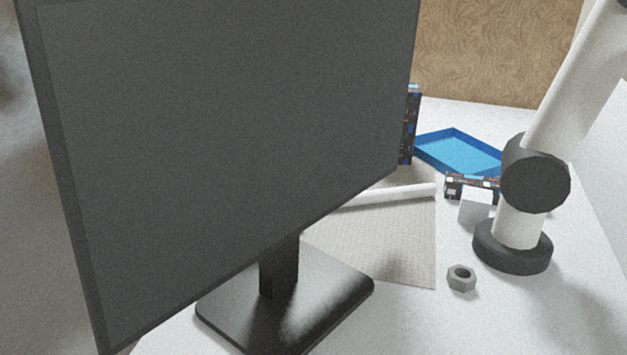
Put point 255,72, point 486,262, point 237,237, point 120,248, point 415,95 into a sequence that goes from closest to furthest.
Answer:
point 120,248 → point 255,72 → point 237,237 → point 486,262 → point 415,95

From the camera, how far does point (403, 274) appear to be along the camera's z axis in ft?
2.456

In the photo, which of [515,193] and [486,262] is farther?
[486,262]

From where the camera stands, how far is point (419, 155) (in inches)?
43.22

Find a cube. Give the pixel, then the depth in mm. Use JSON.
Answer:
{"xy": [474, 205], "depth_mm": 861}

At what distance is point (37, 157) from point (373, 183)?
545 mm

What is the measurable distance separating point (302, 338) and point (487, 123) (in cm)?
91.1

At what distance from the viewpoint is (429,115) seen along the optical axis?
1344mm

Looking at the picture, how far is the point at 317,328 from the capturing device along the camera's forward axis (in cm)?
63.3

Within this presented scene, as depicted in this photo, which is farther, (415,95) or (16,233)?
(415,95)

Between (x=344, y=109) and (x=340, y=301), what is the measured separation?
0.865 feet

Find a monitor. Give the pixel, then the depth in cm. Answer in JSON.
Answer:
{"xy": [217, 154], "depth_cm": 48.0}

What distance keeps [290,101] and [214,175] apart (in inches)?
4.83

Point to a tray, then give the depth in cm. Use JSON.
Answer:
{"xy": [458, 153], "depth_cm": 113.4}

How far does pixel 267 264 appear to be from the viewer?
0.647 metres

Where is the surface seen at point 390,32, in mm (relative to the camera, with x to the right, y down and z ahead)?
(102, -194, 653)

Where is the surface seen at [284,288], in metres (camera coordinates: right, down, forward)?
(-0.041, 0.155, 0.685)

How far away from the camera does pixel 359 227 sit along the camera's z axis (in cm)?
85.5

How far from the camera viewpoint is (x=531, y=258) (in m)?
0.746

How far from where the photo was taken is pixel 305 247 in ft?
2.564

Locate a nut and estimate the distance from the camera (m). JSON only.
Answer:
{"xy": [461, 278], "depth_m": 0.720}
